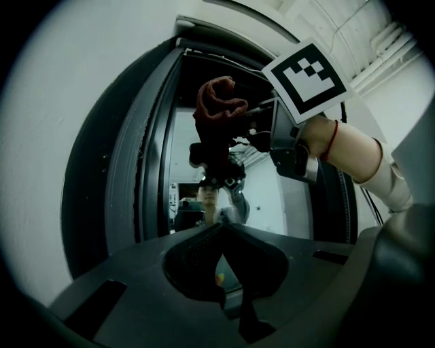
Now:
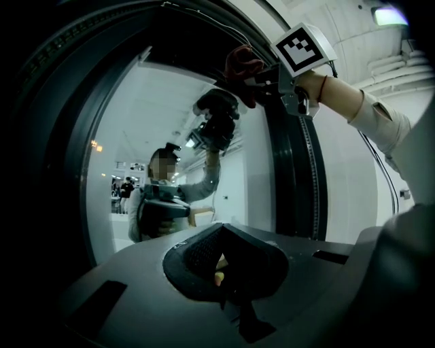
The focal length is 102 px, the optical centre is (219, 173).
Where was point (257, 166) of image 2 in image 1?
[292, 183]
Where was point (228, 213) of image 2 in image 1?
[262, 223]
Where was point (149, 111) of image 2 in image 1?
[175, 136]
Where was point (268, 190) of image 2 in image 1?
[304, 205]
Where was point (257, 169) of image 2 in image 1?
[292, 186]
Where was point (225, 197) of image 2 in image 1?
[258, 208]
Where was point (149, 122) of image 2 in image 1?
[177, 146]
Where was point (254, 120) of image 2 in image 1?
hidden
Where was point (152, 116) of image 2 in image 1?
[179, 140]
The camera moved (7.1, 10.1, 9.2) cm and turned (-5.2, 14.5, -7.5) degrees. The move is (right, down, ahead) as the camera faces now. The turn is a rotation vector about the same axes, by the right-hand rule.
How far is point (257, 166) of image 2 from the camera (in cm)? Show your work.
Match in image 1: (292, 183)
Lens distortion: too large to triangulate
Estimated depth ~ 60.0 cm
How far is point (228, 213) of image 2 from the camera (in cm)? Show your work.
Match in image 1: (262, 223)
Lens distortion: too large to triangulate
Estimated depth ~ 305.3 cm
